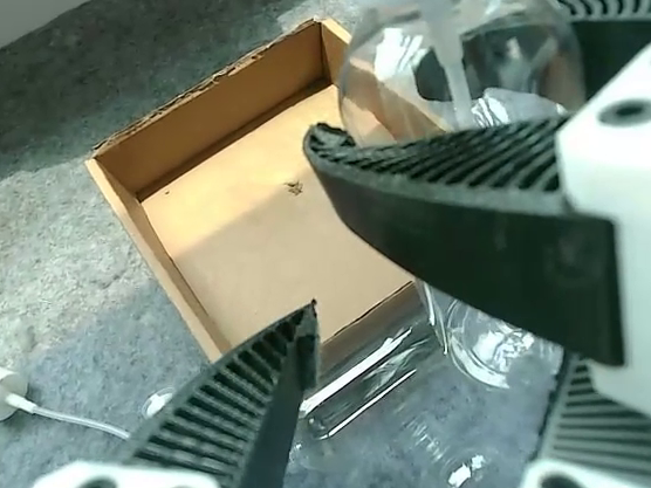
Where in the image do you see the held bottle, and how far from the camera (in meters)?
(459, 45), 0.083 meters

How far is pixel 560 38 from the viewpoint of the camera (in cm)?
8.8

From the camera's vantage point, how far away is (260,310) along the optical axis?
26.1 cm

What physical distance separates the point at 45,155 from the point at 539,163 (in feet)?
1.082

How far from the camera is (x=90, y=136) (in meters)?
0.329

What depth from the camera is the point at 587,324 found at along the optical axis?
62 millimetres

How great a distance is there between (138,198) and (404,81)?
0.787 feet

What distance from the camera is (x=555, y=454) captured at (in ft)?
0.264

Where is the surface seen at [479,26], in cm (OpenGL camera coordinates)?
(2.4, 3.4, -8.2)

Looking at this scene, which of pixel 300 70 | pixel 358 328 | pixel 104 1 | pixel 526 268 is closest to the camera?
pixel 526 268

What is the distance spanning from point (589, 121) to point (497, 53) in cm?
3.5

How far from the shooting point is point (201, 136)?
0.996 feet

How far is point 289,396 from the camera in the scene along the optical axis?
0.376 feet

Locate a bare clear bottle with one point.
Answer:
(364, 385)

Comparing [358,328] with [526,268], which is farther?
[358,328]

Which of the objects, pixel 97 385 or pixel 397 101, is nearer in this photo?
pixel 397 101

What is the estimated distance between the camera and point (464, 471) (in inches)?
8.66

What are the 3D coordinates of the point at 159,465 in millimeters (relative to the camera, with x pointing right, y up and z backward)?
(-26, -35, -84)

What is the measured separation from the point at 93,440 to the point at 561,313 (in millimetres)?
237
